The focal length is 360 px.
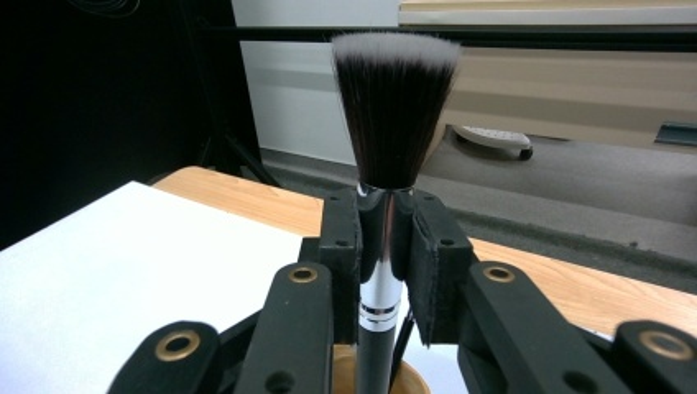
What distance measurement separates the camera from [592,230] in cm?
129.9

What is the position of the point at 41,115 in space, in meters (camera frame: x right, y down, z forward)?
(-0.910, -0.241, 1.056)

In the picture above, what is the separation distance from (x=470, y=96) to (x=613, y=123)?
457 mm

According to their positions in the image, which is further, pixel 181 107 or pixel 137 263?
pixel 181 107

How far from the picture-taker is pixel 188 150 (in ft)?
4.96

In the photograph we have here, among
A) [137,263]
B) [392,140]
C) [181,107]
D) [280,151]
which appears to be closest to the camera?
[392,140]

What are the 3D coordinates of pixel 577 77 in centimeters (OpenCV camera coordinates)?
(73.1, -37.8, 112.7)

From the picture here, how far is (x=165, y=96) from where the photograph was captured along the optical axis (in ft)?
4.47

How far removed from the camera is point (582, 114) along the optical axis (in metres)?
1.17

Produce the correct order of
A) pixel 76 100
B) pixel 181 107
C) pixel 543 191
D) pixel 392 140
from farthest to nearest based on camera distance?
1. pixel 543 191
2. pixel 181 107
3. pixel 76 100
4. pixel 392 140

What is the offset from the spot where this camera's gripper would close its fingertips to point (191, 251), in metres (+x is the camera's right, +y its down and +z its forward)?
(-0.183, 0.055, 0.285)

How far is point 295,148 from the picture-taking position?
1.69 metres

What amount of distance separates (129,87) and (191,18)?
328mm

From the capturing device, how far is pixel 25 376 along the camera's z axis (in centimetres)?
28.4

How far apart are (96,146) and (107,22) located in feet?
1.34

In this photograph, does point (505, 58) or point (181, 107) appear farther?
point (181, 107)

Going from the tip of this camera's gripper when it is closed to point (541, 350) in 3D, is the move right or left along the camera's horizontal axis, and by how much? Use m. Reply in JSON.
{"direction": "right", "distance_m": 0.019}

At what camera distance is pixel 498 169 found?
169.1 cm

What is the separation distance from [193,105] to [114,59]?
330 millimetres

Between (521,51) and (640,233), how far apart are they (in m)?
0.78

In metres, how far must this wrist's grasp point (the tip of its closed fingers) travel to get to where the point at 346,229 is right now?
0.03

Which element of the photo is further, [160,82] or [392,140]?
[160,82]

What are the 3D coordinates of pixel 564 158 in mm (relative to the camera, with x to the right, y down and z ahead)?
(1057, -187, 1730)

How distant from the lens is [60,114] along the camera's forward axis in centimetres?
109.4

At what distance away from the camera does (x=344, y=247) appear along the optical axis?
0.08 meters

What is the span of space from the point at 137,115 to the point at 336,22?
79.8cm

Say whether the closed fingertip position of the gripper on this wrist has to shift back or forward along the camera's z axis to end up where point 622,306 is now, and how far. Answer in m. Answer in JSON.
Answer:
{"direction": "forward", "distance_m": 0.207}
